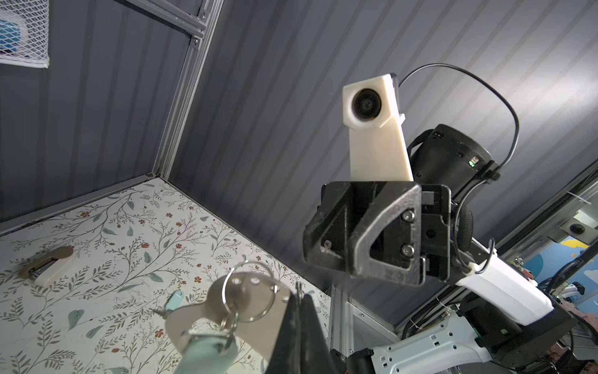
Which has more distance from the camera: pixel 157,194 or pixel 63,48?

pixel 157,194

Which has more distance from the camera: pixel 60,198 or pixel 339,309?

pixel 339,309

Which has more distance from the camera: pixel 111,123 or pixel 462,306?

pixel 111,123

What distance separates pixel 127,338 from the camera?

approximately 373 mm

